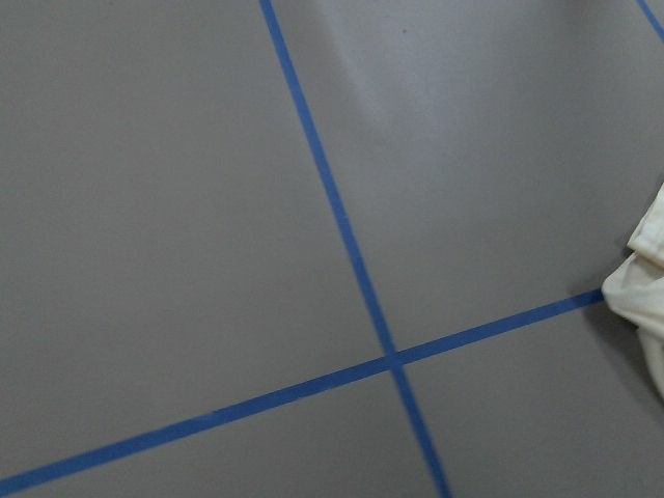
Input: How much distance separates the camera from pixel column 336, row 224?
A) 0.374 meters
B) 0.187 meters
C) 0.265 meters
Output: A) 0.374 meters
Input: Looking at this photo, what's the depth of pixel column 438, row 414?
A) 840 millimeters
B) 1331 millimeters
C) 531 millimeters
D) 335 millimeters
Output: D) 335 millimeters
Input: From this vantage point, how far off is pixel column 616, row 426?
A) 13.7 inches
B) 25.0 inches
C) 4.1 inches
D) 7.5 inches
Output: A) 13.7 inches
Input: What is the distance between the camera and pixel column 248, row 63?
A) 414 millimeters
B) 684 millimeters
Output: A) 414 millimeters
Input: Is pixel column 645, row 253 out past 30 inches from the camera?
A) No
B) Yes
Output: A) No
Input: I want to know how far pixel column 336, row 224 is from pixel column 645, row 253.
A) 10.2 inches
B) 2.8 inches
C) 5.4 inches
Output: A) 10.2 inches
